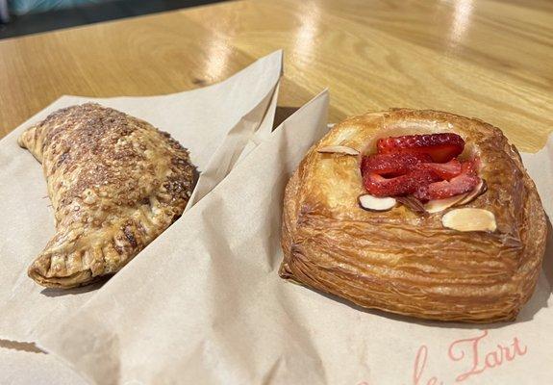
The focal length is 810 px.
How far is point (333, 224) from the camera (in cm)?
31.8
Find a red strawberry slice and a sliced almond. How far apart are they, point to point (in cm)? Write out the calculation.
Red strawberry slice: pixel (424, 145), depth: about 32.8 cm
Sliced almond: pixel (469, 219), depth: about 30.3 cm
Offset across the image: about 3.2 cm
Depth offset = 32.8 - 30.3 = 2.5 cm
Total distance = sqrt(offset across the image^2 + depth offset^2) = sqrt(3.2^2 + 2.5^2) = 4.1 cm
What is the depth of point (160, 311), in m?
0.300
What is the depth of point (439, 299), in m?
0.306
